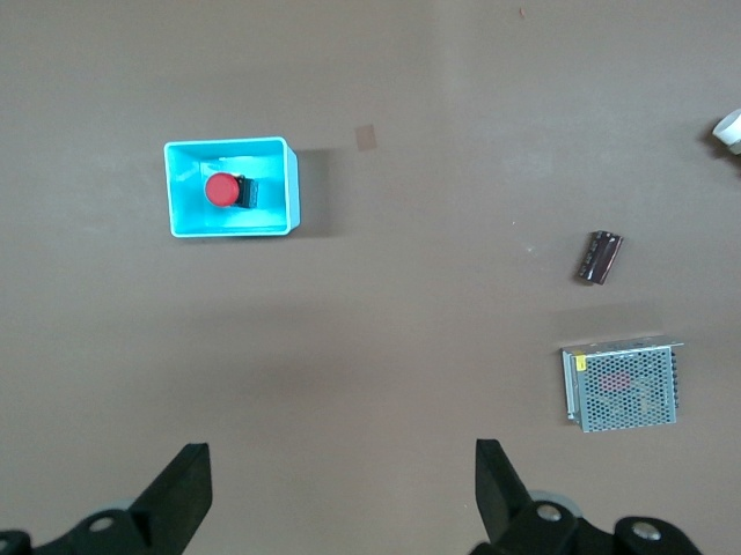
Question: What's the range from the camera to the cyan box at [266, 161]? (in centimeters) Just the number.
Answer: 56.9

Question: Hey, how wide's the red button at [222, 187]? (in centimeters) Just the number.
Answer: 3.7

Question: If you stretched a string from the red button at [222, 187] straight to the cyan box at [266, 161], how long would it be? (in centimeters) Just the number.
Answer: 9.1

